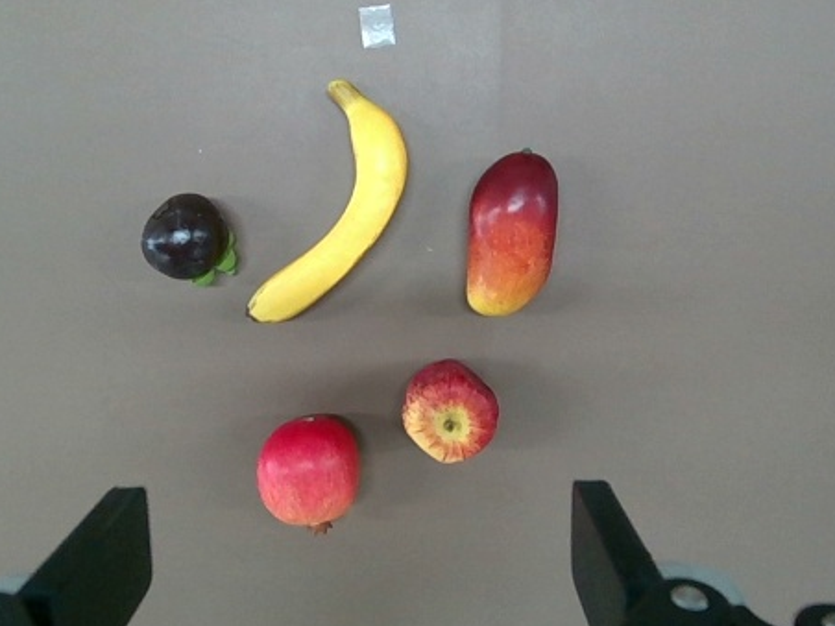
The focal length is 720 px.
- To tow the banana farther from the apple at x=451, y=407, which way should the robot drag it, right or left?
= left
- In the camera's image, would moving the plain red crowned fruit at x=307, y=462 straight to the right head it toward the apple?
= yes
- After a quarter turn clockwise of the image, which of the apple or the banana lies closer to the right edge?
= the banana
